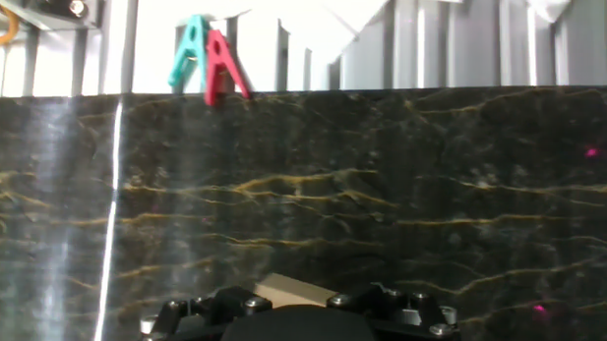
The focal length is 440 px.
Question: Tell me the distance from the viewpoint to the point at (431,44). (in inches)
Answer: Around 12.9 in.

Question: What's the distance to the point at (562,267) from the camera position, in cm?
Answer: Around 30.3 cm.

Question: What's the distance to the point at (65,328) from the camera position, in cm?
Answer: Around 32.4 cm.

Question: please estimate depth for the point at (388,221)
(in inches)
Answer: Around 12.4 in.

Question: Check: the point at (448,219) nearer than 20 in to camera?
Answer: Yes.

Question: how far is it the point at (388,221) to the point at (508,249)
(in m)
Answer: Around 0.083 m.

